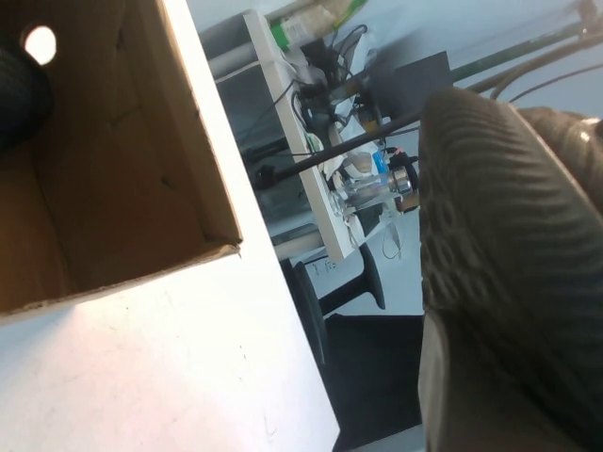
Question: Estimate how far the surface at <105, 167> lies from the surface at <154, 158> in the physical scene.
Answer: Around 0.036 meters.

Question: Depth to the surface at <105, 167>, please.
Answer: Around 0.372 meters.

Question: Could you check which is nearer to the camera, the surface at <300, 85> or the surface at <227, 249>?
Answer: The surface at <227, 249>.

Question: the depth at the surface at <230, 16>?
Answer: Around 1.331 meters.

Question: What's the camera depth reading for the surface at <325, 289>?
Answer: Around 2.194 meters.

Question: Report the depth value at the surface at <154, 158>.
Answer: Around 0.362 meters.

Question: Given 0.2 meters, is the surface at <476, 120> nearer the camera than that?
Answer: Yes.

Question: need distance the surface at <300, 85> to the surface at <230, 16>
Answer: Around 0.245 meters.

